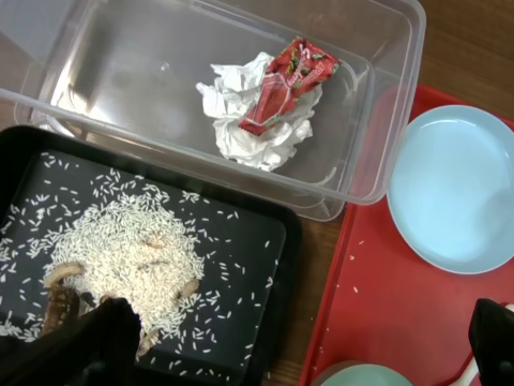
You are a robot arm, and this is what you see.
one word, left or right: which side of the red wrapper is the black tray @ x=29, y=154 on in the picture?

Left

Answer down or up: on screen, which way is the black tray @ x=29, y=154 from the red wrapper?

Down

